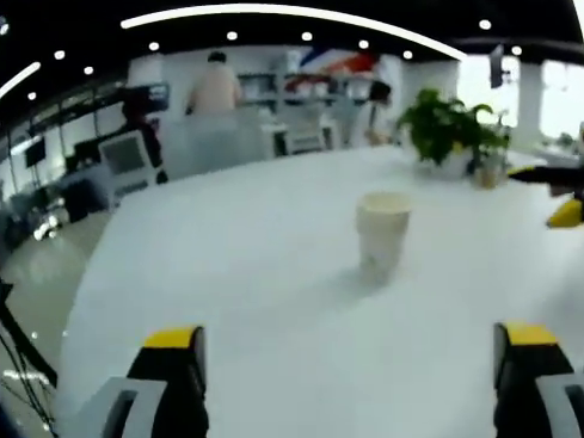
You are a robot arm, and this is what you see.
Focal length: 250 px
[request] As seen in the photo, which lies farther from the camera: the spot at pixel (459, 215) or the white table at (293, 284)?
[reply] the spot at pixel (459, 215)
[request] Which of the spot at pixel (323, 75) and the potted green plant at (455, 129) is at the front, depth-wise?
[reply] the potted green plant at (455, 129)
[request] Could you check which is nearer to the camera, the spot at pixel (481, 160) or the spot at pixel (481, 66)?
[reply] the spot at pixel (481, 160)
[request] Distance of the spot at pixel (440, 204) from the lens, in cm? Roughly is fine. Don't use digits.
[reply] fifty-four centimetres
[request] Find the distance between the spot at pixel (536, 124) and the camera. [cm] Roughly is fine. Don't use digits.
[reply] two hundred ninety-nine centimetres
[request] how far away is the spot at pixel (475, 320) from the camera in this shot
[cm] Roughly is fine. Don't use digits.
[reply] twenty-three centimetres
[request] Any idea how far the white table at (293, 284) is from the spot at pixel (536, 124), in cm? Roughly is fine. Don't use digits.
[reply] five hundred seventy-seven centimetres
